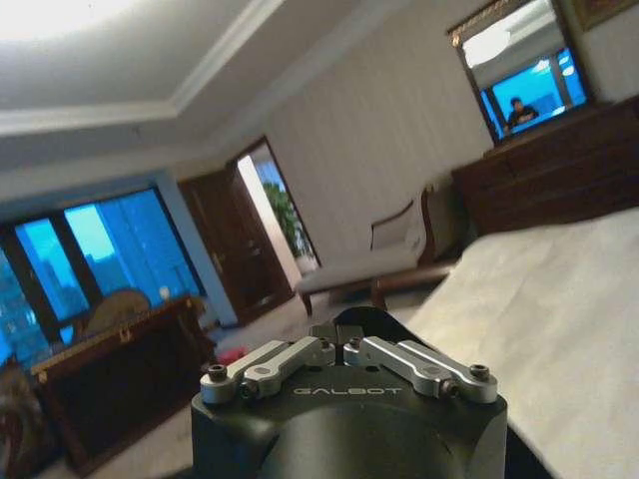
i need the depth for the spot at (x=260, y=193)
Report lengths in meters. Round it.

Around 5.3 m

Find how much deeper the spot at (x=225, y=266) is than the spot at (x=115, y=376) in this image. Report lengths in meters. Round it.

Around 2.1 m

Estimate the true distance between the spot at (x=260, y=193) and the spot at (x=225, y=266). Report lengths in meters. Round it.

Around 1.1 m

